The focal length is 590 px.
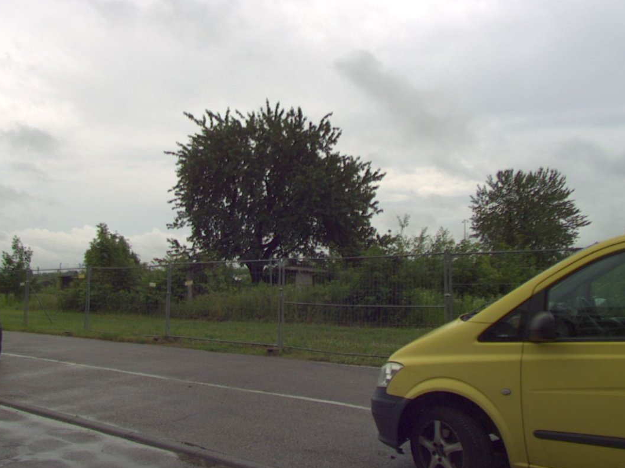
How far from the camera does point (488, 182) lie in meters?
68.1

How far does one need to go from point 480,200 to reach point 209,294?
4916cm

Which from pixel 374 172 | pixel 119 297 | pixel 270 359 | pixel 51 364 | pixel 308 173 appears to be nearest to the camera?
pixel 51 364

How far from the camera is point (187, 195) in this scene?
3170 cm

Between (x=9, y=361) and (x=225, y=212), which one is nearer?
(x=9, y=361)

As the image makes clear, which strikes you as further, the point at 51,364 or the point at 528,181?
the point at 528,181

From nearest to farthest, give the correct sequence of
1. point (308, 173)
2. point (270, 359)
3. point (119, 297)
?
point (270, 359), point (119, 297), point (308, 173)

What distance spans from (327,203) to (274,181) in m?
3.28

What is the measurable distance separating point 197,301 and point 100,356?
12.0 m

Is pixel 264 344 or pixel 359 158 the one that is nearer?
pixel 264 344

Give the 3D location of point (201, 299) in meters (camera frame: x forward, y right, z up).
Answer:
(23.35, -4.49, -2.57)

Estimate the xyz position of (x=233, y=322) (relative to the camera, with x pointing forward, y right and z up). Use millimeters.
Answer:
(22048, -3016, -3252)

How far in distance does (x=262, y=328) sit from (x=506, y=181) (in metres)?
53.3

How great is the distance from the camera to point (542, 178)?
67119 mm

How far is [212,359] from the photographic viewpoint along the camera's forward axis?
11.5 metres

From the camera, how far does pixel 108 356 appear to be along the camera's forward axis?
11613 millimetres

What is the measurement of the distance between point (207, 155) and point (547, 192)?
44011mm

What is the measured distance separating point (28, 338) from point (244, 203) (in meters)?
16.8

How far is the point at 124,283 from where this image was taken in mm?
27787

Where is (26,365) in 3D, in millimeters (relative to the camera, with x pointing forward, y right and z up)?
(10126, -5270, -2356)

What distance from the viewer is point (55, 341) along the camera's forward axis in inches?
555

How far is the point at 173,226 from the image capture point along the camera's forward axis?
32597mm

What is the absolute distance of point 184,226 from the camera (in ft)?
108
